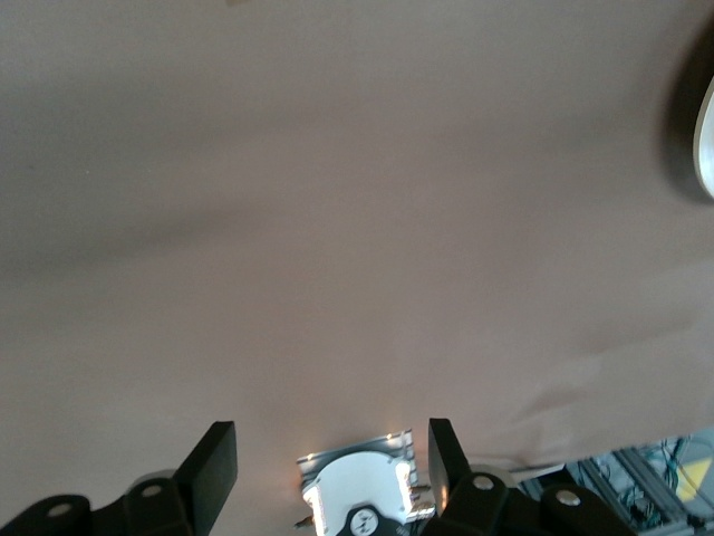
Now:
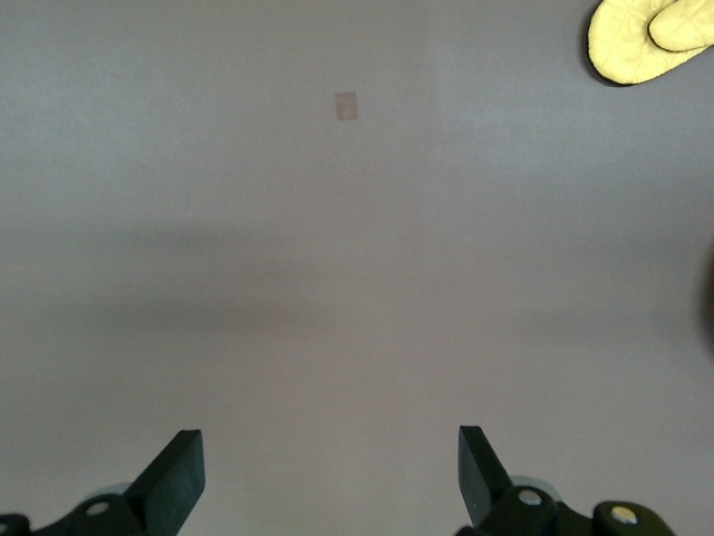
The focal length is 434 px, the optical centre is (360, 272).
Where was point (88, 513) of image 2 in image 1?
on the gripper
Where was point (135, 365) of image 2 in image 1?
[100, 341]
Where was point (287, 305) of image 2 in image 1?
[239, 241]
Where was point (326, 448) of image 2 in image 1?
[320, 358]
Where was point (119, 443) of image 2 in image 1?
[117, 410]
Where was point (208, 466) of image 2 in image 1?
[212, 403]
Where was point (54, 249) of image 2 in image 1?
out of view
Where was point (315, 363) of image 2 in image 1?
[286, 289]
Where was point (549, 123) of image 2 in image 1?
out of view
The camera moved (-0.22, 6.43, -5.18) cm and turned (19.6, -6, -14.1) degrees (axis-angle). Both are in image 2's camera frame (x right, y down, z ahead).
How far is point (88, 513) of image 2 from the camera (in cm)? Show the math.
In image 1: it moves with the camera, so can't triangulate
Depth by eye ≈ 10.1 cm
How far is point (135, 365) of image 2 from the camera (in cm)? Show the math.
In image 1: (100, 341)
Lens distortion: small
With the camera's turn undone = (100, 341) rotated by (-19.6, 6, 14.1) degrees = (111, 431)
Shift in y = 431 − 365 = 66 px
Pixels from centre = 431 − 272 = 159 px
Depth = (focal length × move down − pixels from centre × move ahead) / shift = (434 × 6.43 − 159 × (-5.18)) / 66 = (2790.62 − (-823.62)) / 66 = 3614.24 / 66 = 54.8 cm
